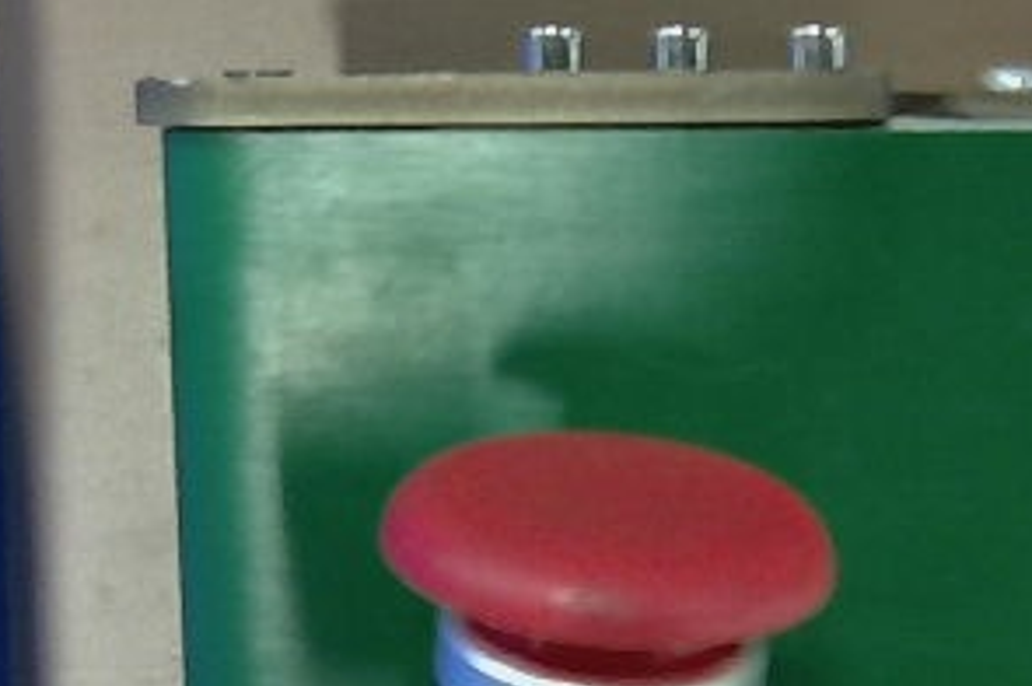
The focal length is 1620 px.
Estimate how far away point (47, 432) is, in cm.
25.7
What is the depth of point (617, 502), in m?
0.144
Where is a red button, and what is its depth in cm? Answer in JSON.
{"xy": [578, 544], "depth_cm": 13.5}
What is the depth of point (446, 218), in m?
0.176
